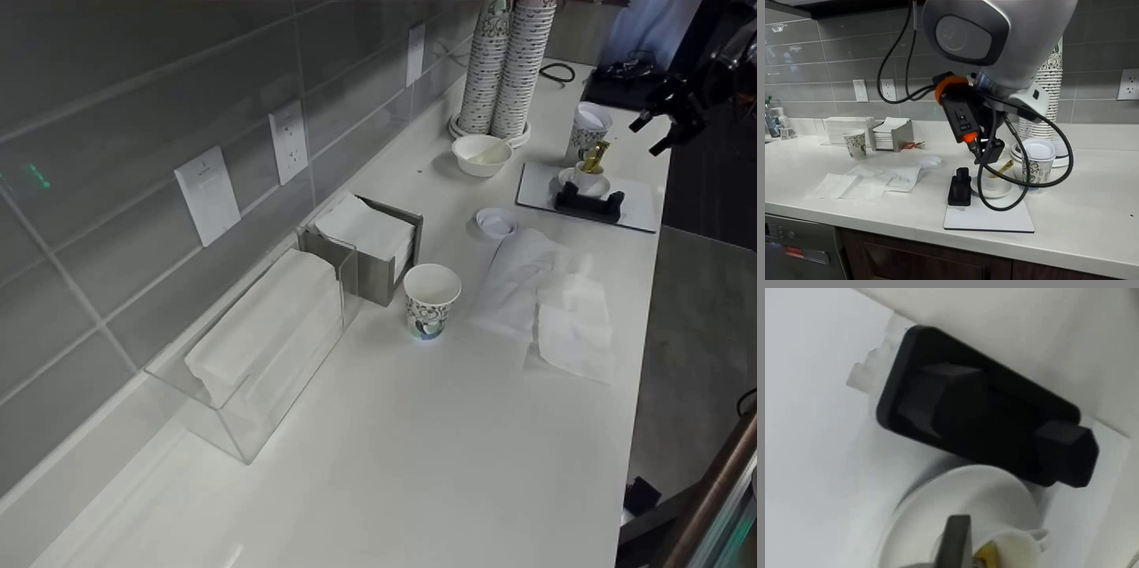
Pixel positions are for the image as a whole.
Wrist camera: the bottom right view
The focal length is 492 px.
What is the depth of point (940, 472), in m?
0.303
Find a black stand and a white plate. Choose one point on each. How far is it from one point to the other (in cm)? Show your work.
Black stand: at (996, 412), depth ≈ 30.2 cm
White plate: at (963, 493), depth ≈ 30.4 cm
Difference across the image ≈ 5.4 cm
Depth difference = 30.4 - 30.2 = 0.2 cm
Distance = sqrt(difference across the image^2 + depth difference^2) = sqrt(5.4^2 + 0.2^2) = 5.4 cm
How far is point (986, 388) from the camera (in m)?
0.253
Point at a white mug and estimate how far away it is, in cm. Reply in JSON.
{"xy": [1023, 560], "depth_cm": 29.4}
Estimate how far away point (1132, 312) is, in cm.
38.1
